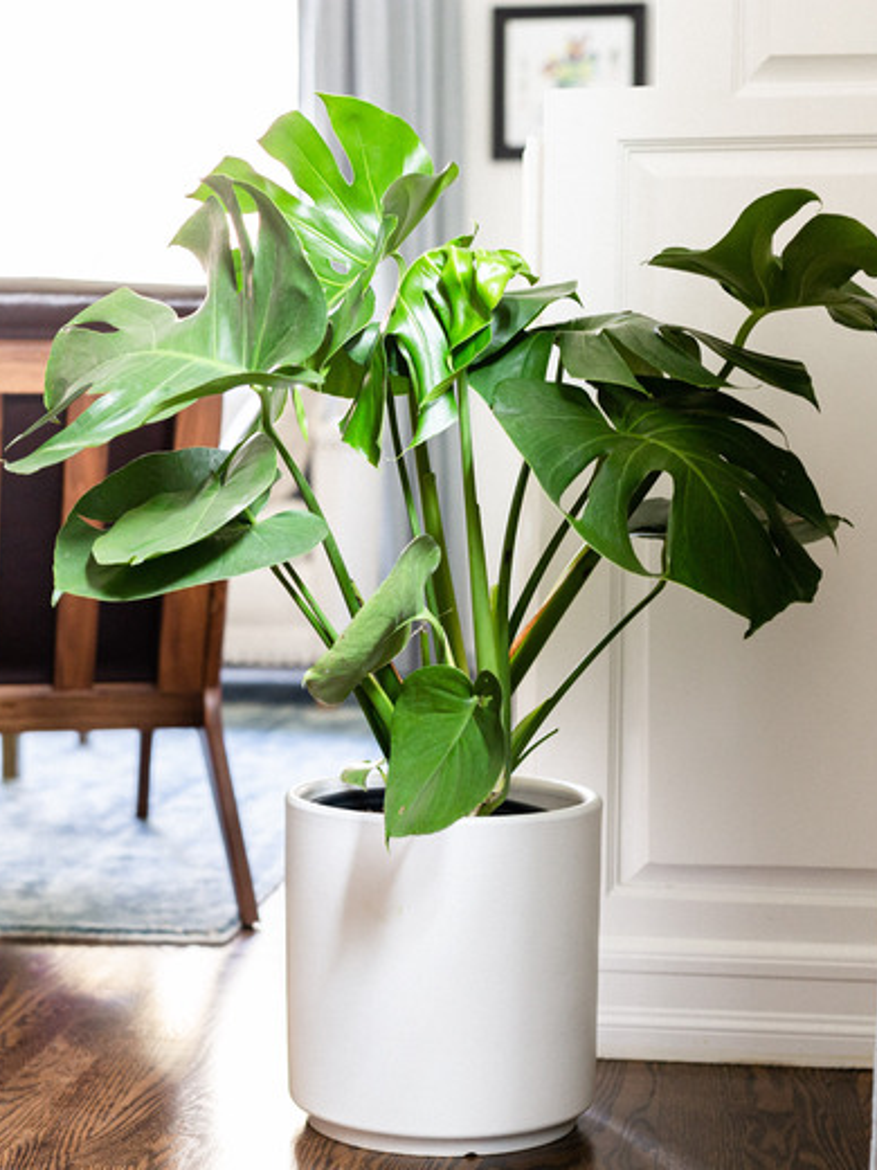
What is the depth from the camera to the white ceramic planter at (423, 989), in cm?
128.9
